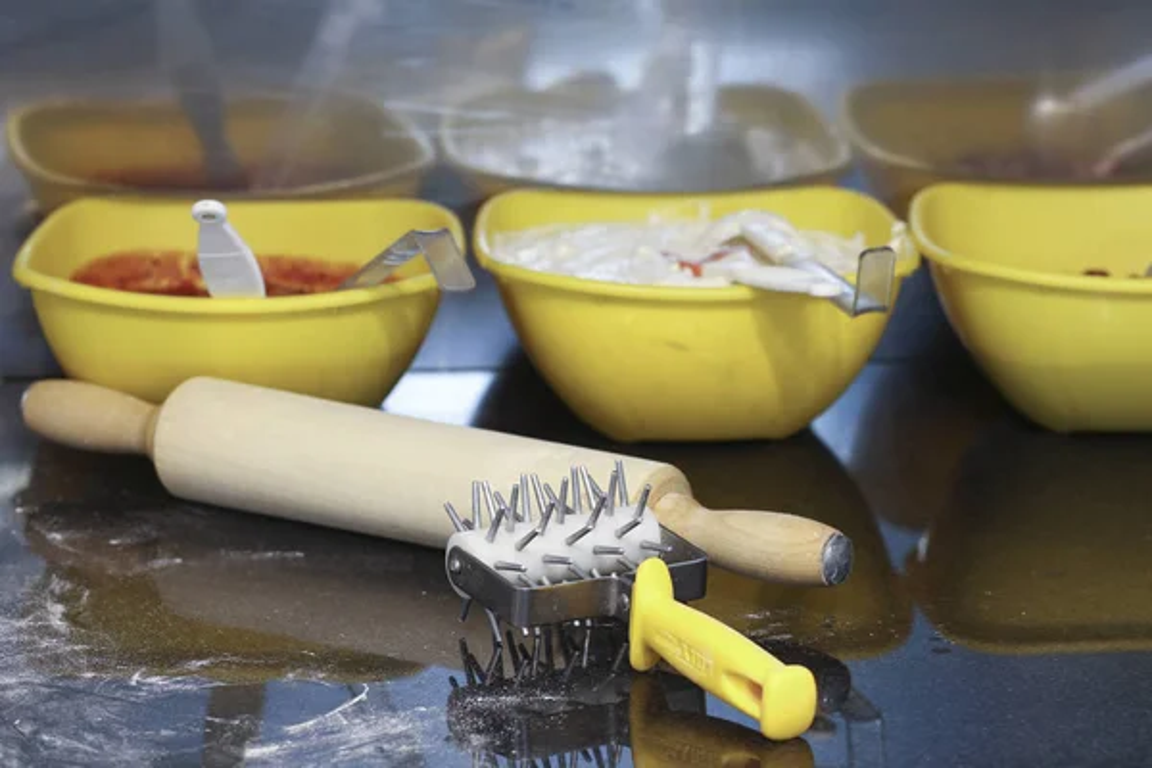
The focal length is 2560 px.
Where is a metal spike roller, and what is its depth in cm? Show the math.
Location: (623, 590)
Opposite edges: (450, 513), (815, 701)
Size in pixels = √((815 - 450)² + (701 - 513)²) = 411 px
True size ≈ 18.5 cm
Depth = focal length × true size / size in pixels = 2560 × 18.5 / 411 = 115.2 cm
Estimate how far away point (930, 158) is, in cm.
158.1
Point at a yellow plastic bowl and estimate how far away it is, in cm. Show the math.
Location: (233, 329)
Opposite edges: (14, 275), (436, 302)
Size in pixels = √((436 - 14)² + (302 - 275)²) = 423 px
True size ≈ 23.1 cm
Depth = focal length × true size / size in pixels = 2560 × 23.1 / 423 = 139.8 cm
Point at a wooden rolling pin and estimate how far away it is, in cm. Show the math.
Location: (390, 471)
Opposite edges: (27, 408), (851, 546)
Size in pixels = √((851 - 27)² + (546 - 408)²) = 835 px
True size ≈ 42.5 cm
Depth = focal length × true size / size in pixels = 2560 × 42.5 / 835 = 130.3 cm
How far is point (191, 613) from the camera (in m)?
1.252
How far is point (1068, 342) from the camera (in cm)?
139.2
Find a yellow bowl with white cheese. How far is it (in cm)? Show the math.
Location: (686, 325)
Opposite edges: (505, 306), (878, 340)
Size in pixels = √((878 - 505)² + (340 - 306)²) = 375 px
True size ≈ 20.2 cm
Depth = focal length × true size / size in pixels = 2560 × 20.2 / 375 = 137.9 cm
